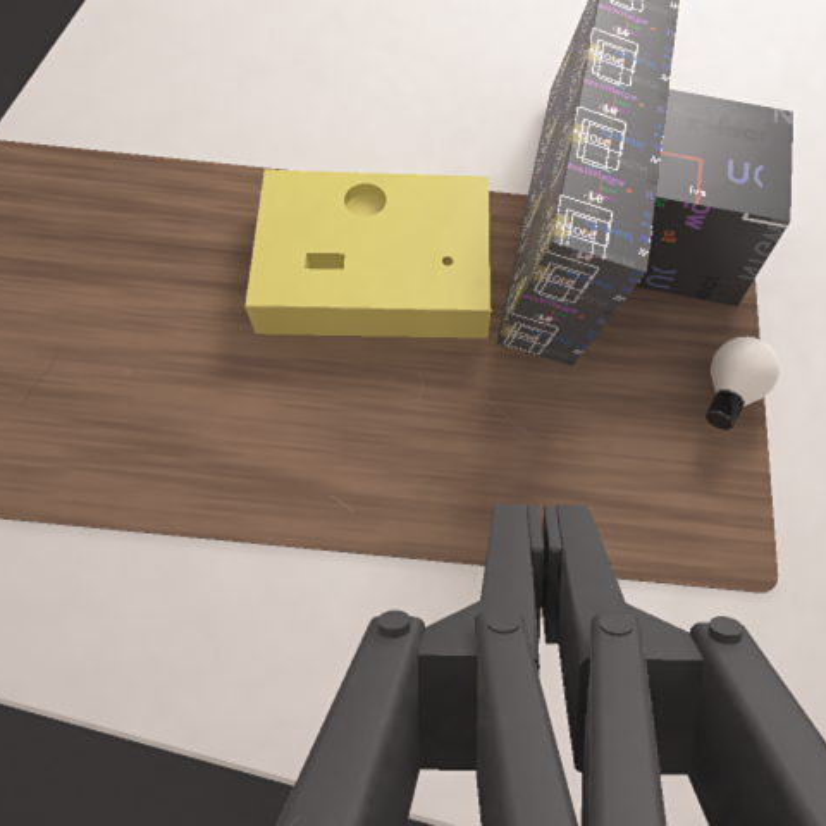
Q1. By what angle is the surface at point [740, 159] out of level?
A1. 0°.

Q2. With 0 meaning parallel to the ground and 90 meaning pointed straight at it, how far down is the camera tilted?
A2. 65°.

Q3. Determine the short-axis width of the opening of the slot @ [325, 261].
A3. 1 centimetre.

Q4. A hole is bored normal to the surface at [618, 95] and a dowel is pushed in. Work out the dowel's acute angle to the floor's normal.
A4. 11°.

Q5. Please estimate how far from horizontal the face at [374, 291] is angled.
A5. 0°.

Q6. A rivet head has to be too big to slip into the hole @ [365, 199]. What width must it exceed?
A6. 2 centimetres.

